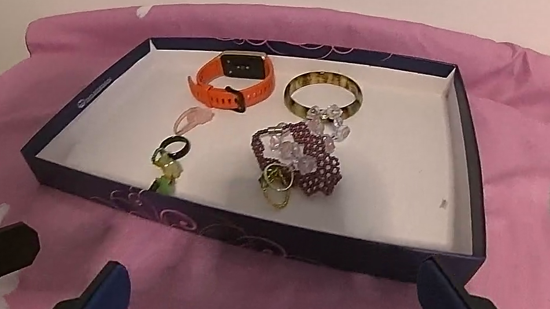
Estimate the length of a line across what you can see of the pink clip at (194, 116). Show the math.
True span ≈ 3.4 cm
Opposite edges: (173, 128), (211, 108)
Apparent span = √((211 - 173)² + (128 - 108)²) = 43 px
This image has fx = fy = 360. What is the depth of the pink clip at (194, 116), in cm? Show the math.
Distance from the camera = focal length × true span / apparent span = 360 × 3.4 / 43 = 28.5 cm
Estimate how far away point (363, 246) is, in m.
0.151
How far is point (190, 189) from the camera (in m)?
0.218
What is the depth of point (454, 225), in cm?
18.4
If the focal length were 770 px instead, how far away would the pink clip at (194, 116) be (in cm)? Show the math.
Distance from the camera = focal length × true span / apparent span = 770 × 3.4 / 43 = 60.9 cm
